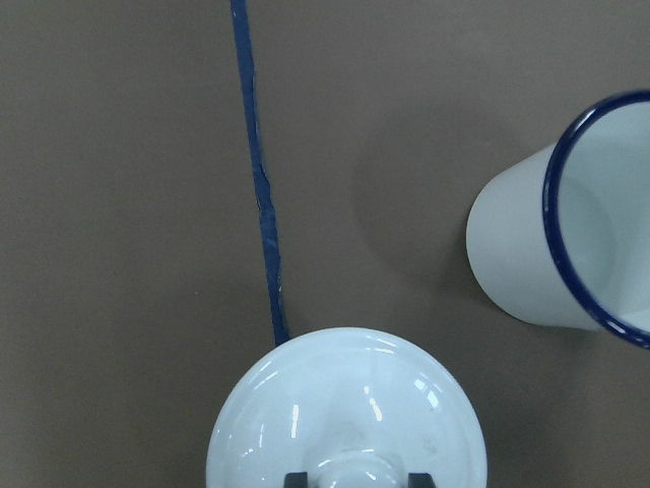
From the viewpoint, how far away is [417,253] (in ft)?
0.92

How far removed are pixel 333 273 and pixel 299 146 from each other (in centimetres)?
7.8

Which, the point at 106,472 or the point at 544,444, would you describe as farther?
the point at 544,444

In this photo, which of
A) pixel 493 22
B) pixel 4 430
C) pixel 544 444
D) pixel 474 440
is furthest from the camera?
pixel 493 22

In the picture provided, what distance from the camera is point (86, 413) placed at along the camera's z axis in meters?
0.25

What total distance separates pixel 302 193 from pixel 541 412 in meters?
0.19

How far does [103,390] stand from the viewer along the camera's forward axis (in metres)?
0.26

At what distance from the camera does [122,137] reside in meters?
0.27

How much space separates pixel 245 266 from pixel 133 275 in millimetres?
62

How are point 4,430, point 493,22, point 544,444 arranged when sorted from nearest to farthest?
1. point 4,430
2. point 544,444
3. point 493,22

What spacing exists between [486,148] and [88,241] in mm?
241

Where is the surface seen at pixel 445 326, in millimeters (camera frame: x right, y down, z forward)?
(71, 48, 277)

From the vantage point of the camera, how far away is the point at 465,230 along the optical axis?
0.28 m

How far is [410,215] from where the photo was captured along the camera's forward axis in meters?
0.28

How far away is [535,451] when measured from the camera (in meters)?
0.28

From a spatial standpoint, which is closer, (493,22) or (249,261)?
(249,261)

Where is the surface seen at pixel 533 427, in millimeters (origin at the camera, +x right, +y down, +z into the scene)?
(122, 106, 276)

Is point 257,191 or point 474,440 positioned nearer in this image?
point 474,440

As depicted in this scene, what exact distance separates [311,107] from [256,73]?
1.51 inches

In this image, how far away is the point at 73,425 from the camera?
25.2 cm

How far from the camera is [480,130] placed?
29.3 cm

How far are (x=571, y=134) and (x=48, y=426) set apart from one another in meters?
0.29

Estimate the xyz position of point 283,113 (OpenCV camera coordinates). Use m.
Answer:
(-0.025, -0.079, 0.282)
